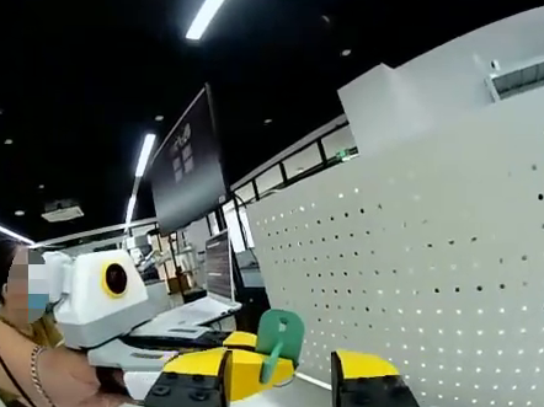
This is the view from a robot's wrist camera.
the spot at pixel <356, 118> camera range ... 110.4 in
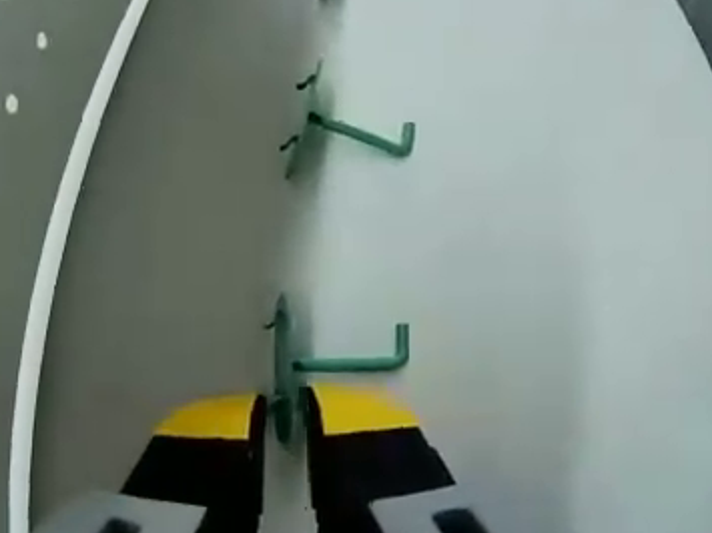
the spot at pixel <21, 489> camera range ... 4.2 in
